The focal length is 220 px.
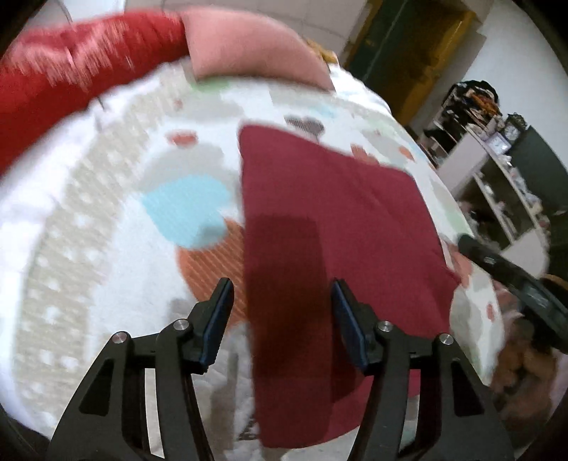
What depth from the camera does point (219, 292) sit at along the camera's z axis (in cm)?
10.1

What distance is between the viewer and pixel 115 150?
8.37 inches

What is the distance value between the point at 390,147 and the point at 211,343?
1.690 feet

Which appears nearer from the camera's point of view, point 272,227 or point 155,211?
point 272,227

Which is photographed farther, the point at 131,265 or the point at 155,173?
the point at 155,173

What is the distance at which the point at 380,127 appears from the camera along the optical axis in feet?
1.639

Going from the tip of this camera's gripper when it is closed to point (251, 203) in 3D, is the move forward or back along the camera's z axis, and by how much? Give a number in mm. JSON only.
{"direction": "forward", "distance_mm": 24}

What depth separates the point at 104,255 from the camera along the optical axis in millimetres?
147

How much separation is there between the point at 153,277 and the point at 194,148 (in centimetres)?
18.0

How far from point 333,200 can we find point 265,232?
63mm

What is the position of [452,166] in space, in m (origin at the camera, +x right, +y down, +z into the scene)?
(1.366, -0.523, 1.289)

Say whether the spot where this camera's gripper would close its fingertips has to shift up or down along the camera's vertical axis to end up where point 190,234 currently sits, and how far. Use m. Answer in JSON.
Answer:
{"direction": "up", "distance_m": 0.032}

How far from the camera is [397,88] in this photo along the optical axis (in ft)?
6.908

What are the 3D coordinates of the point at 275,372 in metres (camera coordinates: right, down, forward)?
(-0.003, 0.082, 0.109)

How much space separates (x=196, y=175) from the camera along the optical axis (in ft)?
0.760

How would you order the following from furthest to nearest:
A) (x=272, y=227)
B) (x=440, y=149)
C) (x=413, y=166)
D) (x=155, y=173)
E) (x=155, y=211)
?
1. (x=440, y=149)
2. (x=413, y=166)
3. (x=155, y=173)
4. (x=155, y=211)
5. (x=272, y=227)

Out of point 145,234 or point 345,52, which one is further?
point 345,52

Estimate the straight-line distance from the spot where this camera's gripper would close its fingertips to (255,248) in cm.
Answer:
3.0

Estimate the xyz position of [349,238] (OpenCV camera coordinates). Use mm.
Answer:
(51, 5, 156)

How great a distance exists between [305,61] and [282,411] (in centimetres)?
65.2

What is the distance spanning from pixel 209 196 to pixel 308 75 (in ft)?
1.579

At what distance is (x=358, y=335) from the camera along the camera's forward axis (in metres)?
0.073

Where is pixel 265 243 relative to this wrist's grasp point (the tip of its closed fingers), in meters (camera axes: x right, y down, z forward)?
(-0.009, -0.027, 0.010)

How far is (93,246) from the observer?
0.146 meters

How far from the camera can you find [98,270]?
0.454 feet

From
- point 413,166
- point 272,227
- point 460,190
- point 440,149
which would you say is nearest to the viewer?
point 272,227

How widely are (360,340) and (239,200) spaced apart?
7.50 inches
